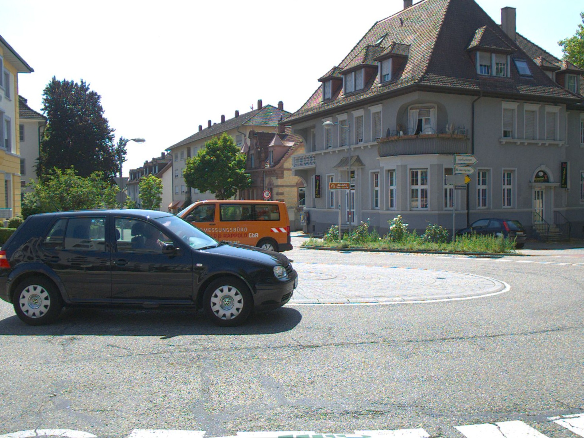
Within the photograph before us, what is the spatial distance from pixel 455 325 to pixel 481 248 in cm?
1717

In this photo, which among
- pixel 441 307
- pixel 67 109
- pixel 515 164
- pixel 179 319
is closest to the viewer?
pixel 179 319

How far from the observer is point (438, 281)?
13.0 meters

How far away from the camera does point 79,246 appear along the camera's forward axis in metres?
8.97

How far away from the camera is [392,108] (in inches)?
1350

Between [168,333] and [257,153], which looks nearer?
[168,333]

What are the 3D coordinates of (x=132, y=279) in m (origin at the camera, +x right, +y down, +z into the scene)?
(-2.02, 0.73, 7.50)

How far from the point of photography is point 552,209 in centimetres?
3685

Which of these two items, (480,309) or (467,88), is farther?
(467,88)

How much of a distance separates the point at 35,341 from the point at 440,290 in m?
7.16

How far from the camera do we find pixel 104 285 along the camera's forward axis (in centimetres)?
754

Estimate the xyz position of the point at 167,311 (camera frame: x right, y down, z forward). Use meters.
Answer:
(-1.60, 1.14, 7.61)

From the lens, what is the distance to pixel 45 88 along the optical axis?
5405 centimetres

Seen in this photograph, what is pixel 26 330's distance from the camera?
753 cm

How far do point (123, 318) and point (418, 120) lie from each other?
33.0 m

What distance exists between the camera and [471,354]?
6230mm

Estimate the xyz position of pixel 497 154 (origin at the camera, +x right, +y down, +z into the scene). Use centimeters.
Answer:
(1216, -365, 3482)

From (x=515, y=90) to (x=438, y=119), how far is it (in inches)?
207

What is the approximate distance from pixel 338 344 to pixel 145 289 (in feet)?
8.51

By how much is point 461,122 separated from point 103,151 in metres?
35.1

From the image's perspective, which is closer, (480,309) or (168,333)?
(168,333)

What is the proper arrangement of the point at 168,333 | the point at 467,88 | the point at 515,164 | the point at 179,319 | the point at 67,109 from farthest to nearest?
the point at 67,109 → the point at 515,164 → the point at 467,88 → the point at 179,319 → the point at 168,333

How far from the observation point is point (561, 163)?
1460 inches
